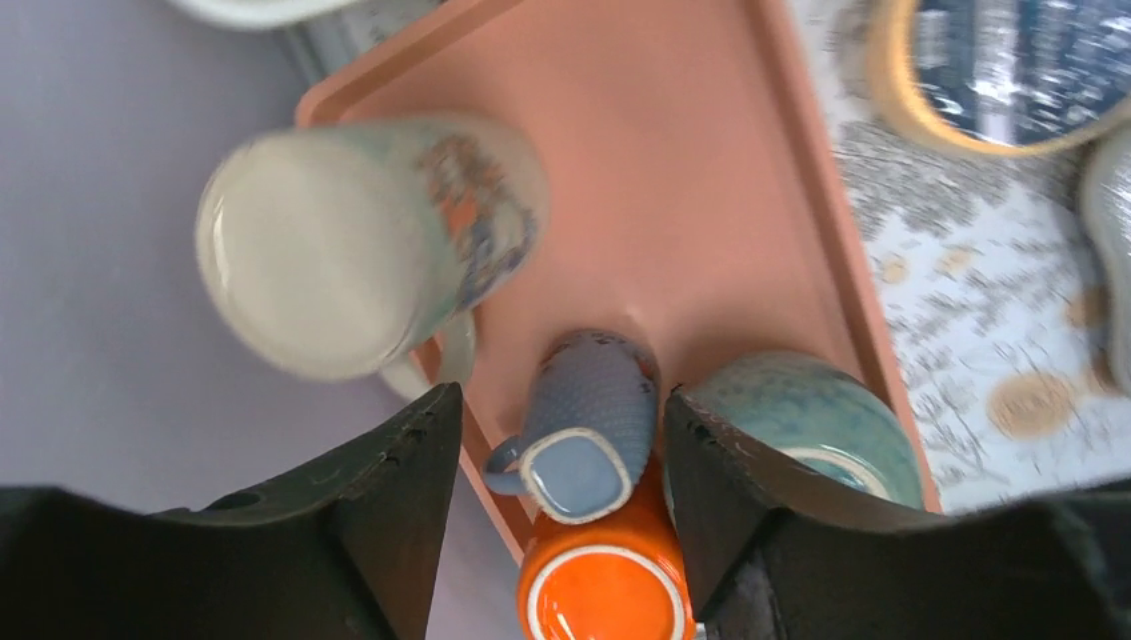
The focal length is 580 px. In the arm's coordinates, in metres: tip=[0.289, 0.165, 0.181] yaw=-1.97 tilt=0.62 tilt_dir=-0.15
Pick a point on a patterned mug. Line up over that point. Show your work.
Patterned mug: pixel (579, 450)
Going straight down, the gripper lands at: (616, 283)
Gap right in the image ≈ -0.006 m
Gap up in the image ≈ -0.051 m
Image right, in the arm's axes = (cos(yaw), sin(yaw)) = (cos(-1.97), sin(-1.97)) = (-0.389, -0.921)
Image up, in the arm's axes = (-sin(yaw), cos(yaw)) = (0.921, -0.389)
Move = gap right × image right + gap up × image up = -0.006 × (-0.389, -0.921) + (-0.051) × (0.921, -0.389) = (-0.045, 0.025) m
Goal = tip + move = (0.289, 0.165) + (-0.045, 0.025) = (0.244, 0.190) m
Distance to move = √((-0.045)² + 0.025²) = 0.051 m
Already lined up (within 0.02 m)? 0.051 ≥ 0.02, so no
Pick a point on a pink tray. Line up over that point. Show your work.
Pink tray: pixel (700, 254)
Going straight down, the gripper lands at: (616, 283)
Gap right in the image ≈ 0.041 m
Gap up in the image ≈ 0.017 m
Image right, in the arm's axes = (cos(yaw), sin(yaw)) = (cos(-1.97), sin(-1.97)) = (-0.389, -0.921)
Image up, in the arm's axes = (-sin(yaw), cos(yaw)) = (0.921, -0.389)
Move = gap right × image right + gap up × image up = 0.041 × (-0.389, -0.921) + 0.017 × (0.921, -0.389) = (0.000, -0.044) m
Goal = tip + move = (0.289, 0.165) + (0.000, -0.044) = (0.289, 0.121) m
Distance to move = √(0.000² + (-0.044)²) = 0.044 m
Already lined up (within 0.02 m)? 0.044 ≥ 0.02, so no
